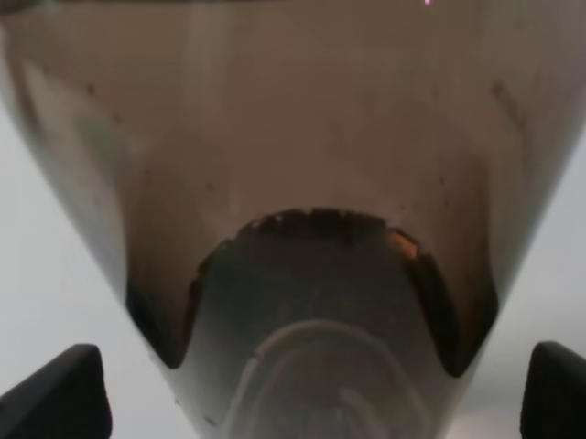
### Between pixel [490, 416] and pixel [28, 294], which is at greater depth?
pixel [28, 294]

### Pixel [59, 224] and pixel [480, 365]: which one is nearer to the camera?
pixel [480, 365]

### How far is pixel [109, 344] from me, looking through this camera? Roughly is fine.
21 cm

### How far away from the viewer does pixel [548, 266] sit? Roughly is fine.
22 cm

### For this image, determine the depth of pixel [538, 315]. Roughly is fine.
21 cm

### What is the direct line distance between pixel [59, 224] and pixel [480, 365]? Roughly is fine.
18 cm

